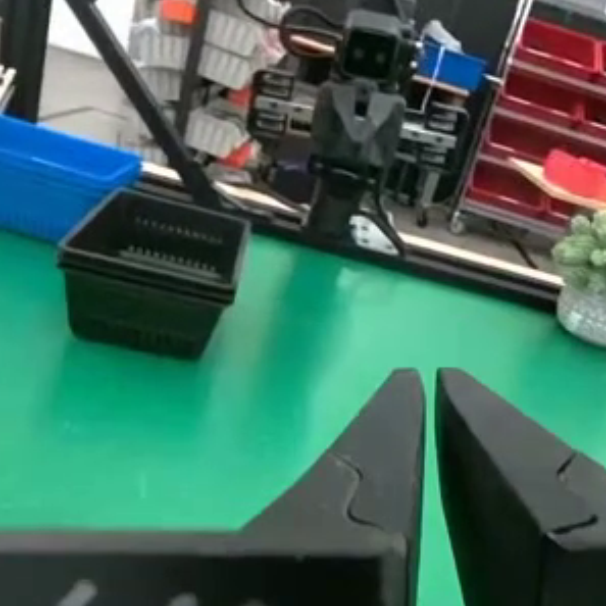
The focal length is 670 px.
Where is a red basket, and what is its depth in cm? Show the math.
Location: (556, 49)
Endpoints: (522, 37), (599, 63)
Size in the image = √((599 − 522)² + (63 − 37)²) = 81 px
Real size ≈ 47.1 cm
Distance = focal length × real size ÷ size in the image = 670 × 47.1 ÷ 81 = 389.6 cm
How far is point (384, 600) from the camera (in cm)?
3.6
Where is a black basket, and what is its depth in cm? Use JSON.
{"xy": [188, 247], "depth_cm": 54.8}
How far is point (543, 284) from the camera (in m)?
0.800
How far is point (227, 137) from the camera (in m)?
2.856
